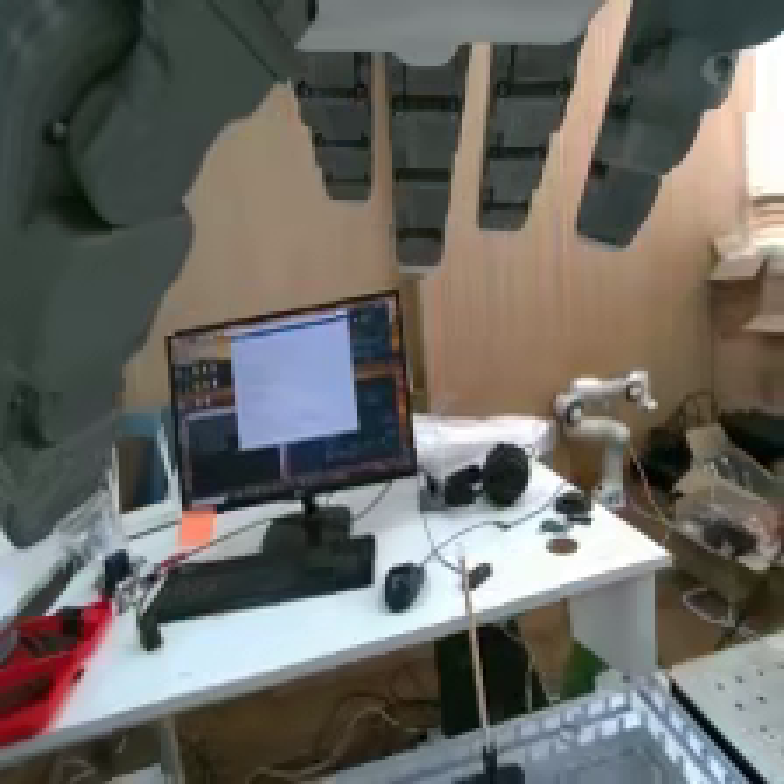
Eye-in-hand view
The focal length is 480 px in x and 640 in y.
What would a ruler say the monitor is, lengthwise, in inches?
20.5
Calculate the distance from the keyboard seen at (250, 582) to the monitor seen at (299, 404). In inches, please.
12.2
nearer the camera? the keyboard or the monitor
keyboard
